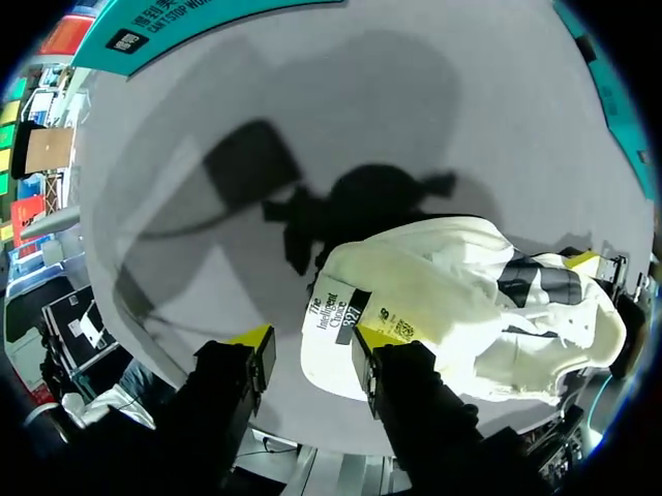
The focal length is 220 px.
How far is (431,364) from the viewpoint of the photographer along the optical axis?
7.1 centimetres

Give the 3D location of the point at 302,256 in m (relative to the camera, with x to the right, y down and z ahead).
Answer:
(-0.017, 0.008, 0.179)

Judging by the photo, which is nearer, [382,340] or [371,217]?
[382,340]

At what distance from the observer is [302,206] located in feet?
0.55

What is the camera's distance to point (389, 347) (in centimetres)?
8.6

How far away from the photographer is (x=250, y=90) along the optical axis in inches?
5.91

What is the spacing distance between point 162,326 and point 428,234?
1.221 feet

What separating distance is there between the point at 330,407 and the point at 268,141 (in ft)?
0.99

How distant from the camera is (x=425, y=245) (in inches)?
5.73

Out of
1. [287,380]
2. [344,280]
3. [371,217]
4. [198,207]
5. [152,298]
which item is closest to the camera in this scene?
[344,280]

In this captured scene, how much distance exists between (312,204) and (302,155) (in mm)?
39

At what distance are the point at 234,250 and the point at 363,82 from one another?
18.3 cm

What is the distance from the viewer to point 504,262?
0.13 metres

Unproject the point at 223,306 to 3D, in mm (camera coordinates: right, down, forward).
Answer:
(-107, 64, 213)

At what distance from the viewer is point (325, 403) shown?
0.22 metres

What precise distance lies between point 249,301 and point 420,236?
164 mm

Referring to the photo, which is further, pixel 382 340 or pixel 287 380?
pixel 287 380

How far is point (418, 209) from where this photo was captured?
0.493ft

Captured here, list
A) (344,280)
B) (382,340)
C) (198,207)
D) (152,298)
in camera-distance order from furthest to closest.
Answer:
(152,298) → (198,207) → (344,280) → (382,340)

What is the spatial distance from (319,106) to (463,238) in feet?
0.49

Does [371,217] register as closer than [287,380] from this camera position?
Yes

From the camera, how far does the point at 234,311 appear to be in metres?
0.21

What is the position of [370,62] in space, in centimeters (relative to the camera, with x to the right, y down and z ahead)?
(3.8, -14.8, 12.6)
